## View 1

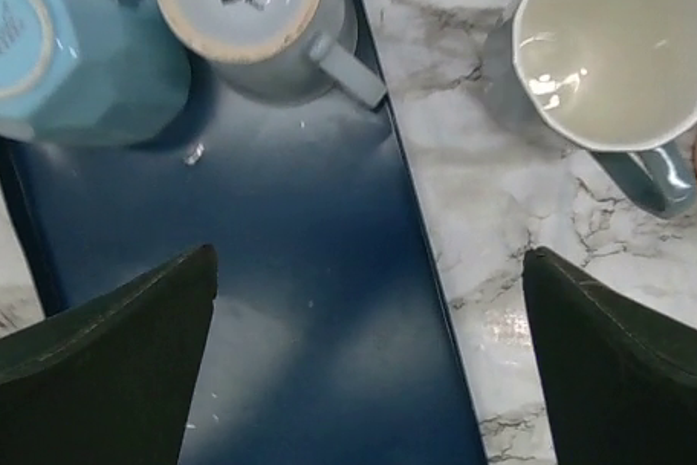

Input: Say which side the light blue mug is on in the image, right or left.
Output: left
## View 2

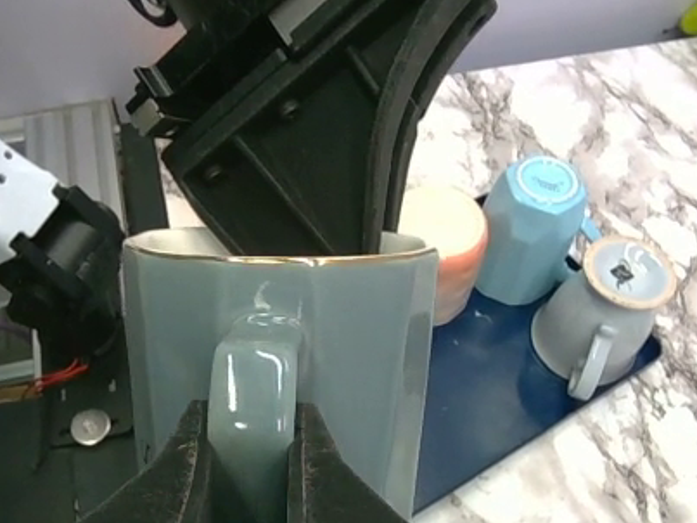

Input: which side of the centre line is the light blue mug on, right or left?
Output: right
